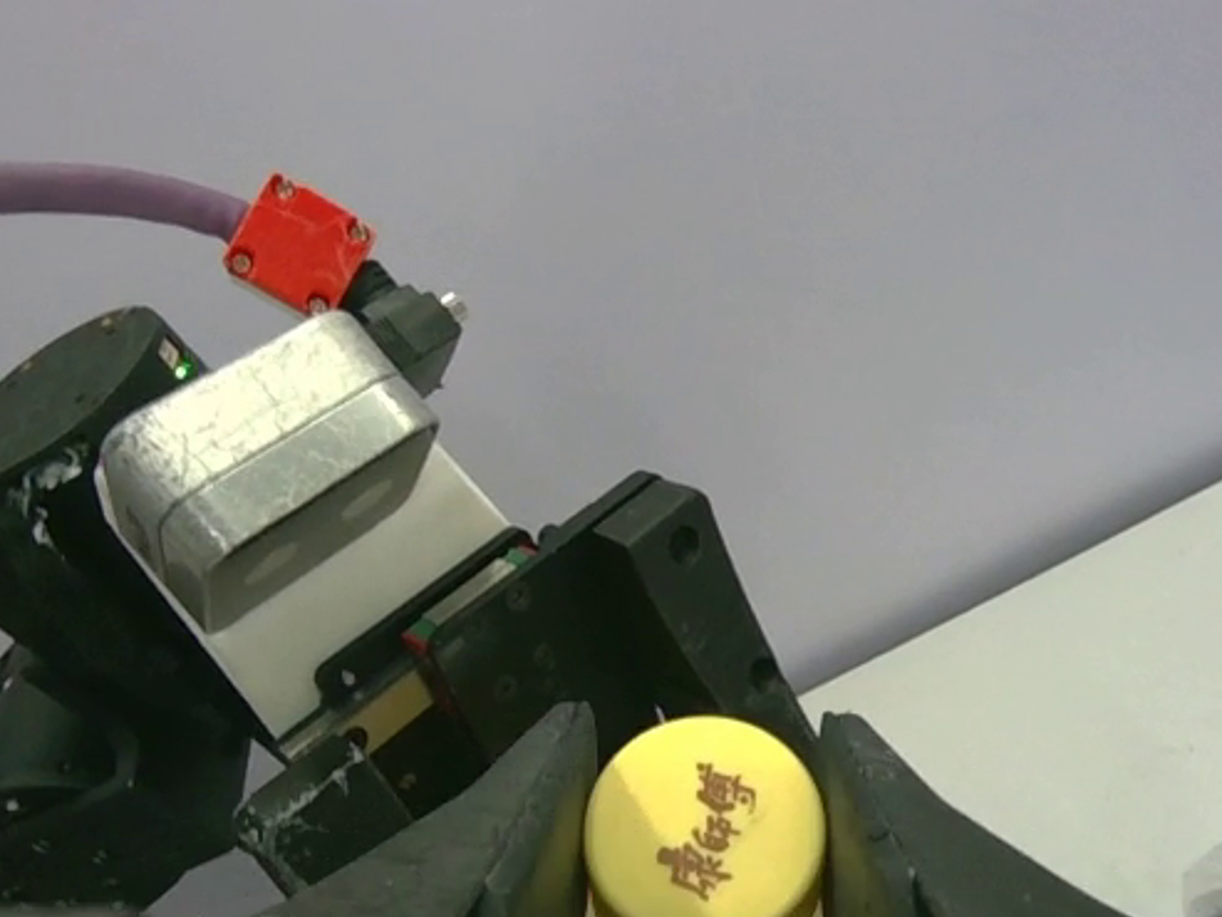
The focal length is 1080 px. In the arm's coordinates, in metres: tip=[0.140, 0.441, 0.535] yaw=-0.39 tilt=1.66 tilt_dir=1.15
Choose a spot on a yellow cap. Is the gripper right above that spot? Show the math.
Yellow cap: at (707, 836)
Spot straight below the gripper: below the image
Error right in the image ≈ 0.003 m
Error up in the image ≈ -0.023 m, ignoring height (the point only appears above the landing spot because of the viewpoint)
Image right, in the arm's axes = (cos(yaw), sin(yaw)) = (cos(-0.39), sin(-0.39)) = (0.925, -0.380)
Image up, in the arm's axes = (-sin(yaw), cos(yaw)) = (0.380, 0.925)
Move = error right * image right + error up * image up = 0.003 * (0.925, -0.380) + (-0.023) * (0.380, 0.925) = (-0.006, -0.022) m
New position = tip + move = (0.140, 0.441) + (-0.006, -0.022) = (0.134, 0.419) m
Length of the move = sqrt((-0.006)^2 + (-0.022)^2) = 0.023 m
Lined up (within 0.02 m)? 0.023 >= 0.02, so no
